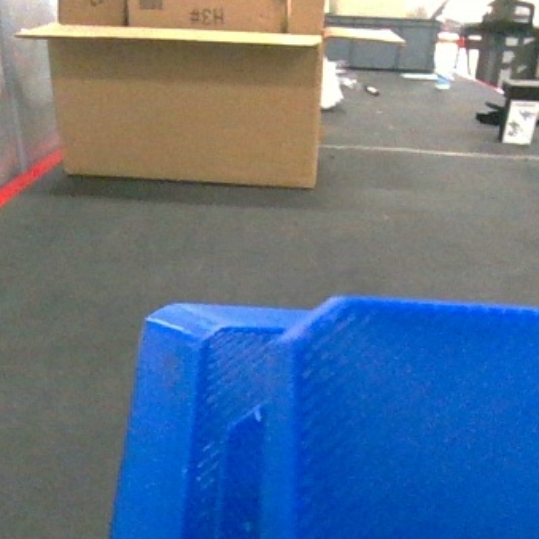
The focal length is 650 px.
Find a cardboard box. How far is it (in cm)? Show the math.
Position in the image: (191, 7)
Edges: (127, 8), (286, 8)
Apparent size = 286 - 127 = 159 px
True size ≈ 26.8 cm
Depth = focal length * true size / apparent size = 650 * 26.8 / 159 = 109.6 cm
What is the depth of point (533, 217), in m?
1.089
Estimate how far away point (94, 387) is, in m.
0.592
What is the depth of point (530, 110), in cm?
157.3
